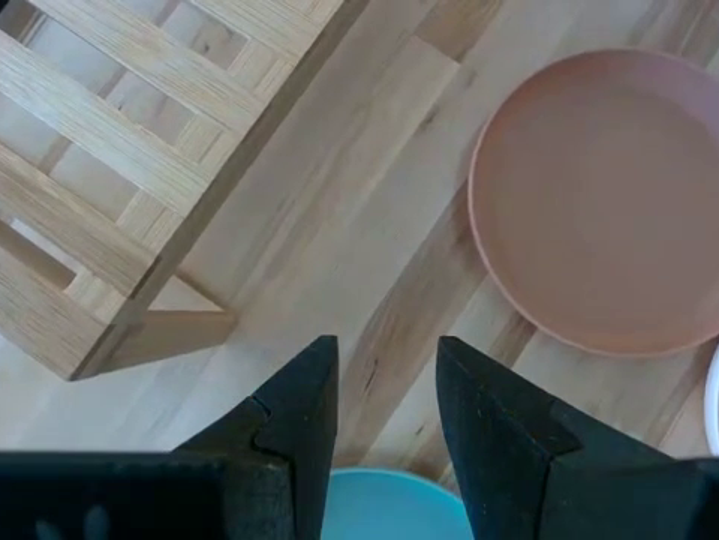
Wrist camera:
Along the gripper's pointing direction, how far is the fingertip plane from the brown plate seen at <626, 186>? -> 212mm
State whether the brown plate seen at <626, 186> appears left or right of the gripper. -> right
